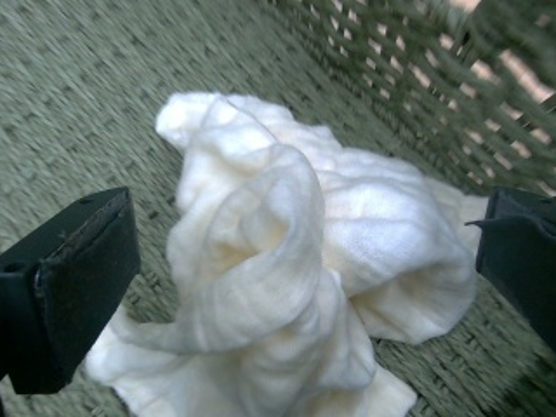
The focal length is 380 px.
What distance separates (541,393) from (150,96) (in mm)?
207

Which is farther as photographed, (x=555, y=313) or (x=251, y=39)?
(x=251, y=39)

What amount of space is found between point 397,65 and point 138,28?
0.13 meters

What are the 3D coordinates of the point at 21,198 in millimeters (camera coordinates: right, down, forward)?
(-112, -4, 164)

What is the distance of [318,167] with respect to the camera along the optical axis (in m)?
0.12

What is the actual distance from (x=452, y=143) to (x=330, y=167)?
58 mm

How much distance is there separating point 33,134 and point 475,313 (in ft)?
0.68

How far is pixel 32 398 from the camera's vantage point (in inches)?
5.65

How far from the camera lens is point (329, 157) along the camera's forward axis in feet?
0.41

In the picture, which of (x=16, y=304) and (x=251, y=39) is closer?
(x=16, y=304)

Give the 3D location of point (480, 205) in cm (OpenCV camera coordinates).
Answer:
(7.9, -0.1, 14.6)

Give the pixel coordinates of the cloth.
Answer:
(294, 261)

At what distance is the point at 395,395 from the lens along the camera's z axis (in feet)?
0.42

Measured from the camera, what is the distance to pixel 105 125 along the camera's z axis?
0.17 meters

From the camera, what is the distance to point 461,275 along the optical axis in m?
0.11

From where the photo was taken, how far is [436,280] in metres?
0.12

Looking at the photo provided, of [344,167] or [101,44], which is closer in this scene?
[344,167]

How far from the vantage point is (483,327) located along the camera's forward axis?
151 millimetres
